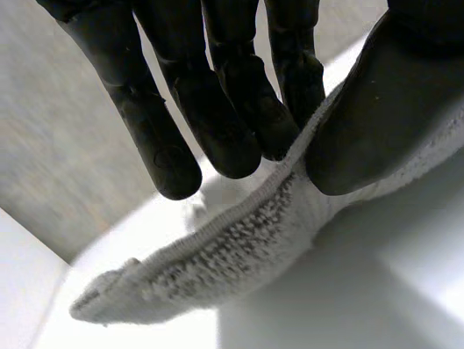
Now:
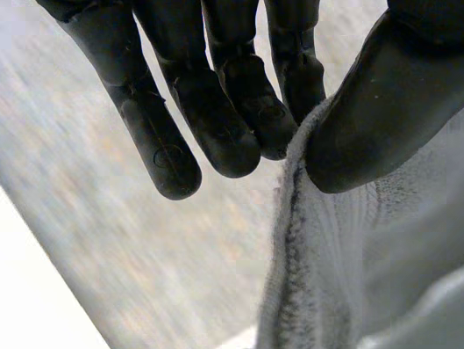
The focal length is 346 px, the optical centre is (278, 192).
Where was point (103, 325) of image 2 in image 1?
[2, 199]
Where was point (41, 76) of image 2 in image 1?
out of view
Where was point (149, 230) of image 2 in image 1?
[25, 90]
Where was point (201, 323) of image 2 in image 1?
[111, 185]
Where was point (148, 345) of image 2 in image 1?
[59, 214]
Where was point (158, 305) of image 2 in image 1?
[59, 171]
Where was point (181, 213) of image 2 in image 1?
[58, 67]
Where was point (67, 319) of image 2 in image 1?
out of view
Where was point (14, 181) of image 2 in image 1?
out of view
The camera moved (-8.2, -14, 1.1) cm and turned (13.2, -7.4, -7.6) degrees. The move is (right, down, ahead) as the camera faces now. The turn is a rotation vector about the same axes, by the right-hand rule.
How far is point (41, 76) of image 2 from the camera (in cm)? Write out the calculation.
Same point in image 1: out of view, so can't triangulate
Estimated depth ~ 54.0 cm
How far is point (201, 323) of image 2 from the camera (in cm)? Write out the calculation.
Same point in image 1: (111, 185)
Lens distortion: small
With the camera's turn undone = (111, 185) rotated by (-13.2, 7.4, 7.6) degrees = (158, 245)
Disparity in y = 245 - 323 = -78 px
Pixels from centre = 245 - 192 = 53 px
Depth = (focal length * move down - pixels from centre * move ahead) / disparity = (346 * (-14) - 53 * 1.1) / (-78) = (-4844 - 58.3) / (-78) = -4902.3 / (-78) = 62.9 cm
